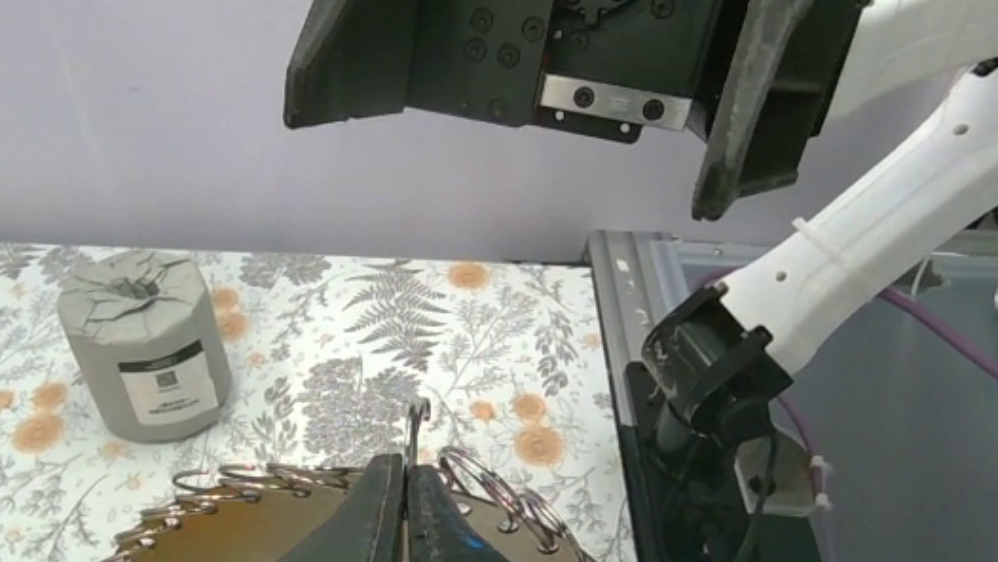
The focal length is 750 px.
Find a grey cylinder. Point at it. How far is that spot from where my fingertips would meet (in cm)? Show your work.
Where the fingertips would meet: pixel (405, 476), depth ~ 14.9 cm
Grey cylinder: pixel (137, 318), depth ~ 52.8 cm
Forward = object depth - fingertip depth = 52.8 - 14.9 = 37.9 cm
Right of the fingertips ~ -19.4 cm
Down from the fingertips ~ -6.7 cm
Straight-line distance = sqrt(forward**2 + right**2 + down**2) = sqrt(37.9**2 + (-19.4)**2 + (-6.7)**2) = 43.1 cm
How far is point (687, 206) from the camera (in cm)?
76.4
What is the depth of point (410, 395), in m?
0.632
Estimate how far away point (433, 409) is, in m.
0.622
